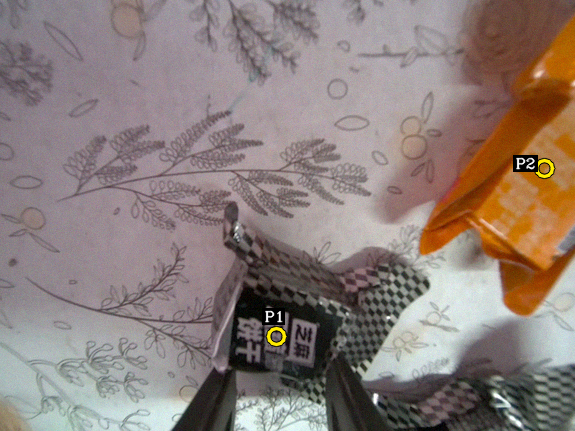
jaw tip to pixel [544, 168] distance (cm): 10.0
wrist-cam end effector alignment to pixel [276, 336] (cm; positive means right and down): (-0.2, -2.7)
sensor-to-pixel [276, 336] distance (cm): 7.2
